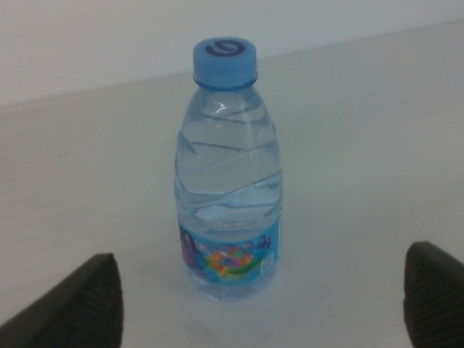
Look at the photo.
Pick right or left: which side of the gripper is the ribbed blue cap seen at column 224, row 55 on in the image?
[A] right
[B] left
B
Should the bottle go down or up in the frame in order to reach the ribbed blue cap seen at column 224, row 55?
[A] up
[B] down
A
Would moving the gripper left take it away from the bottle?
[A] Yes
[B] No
B
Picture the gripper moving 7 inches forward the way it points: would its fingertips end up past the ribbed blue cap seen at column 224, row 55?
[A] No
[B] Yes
B
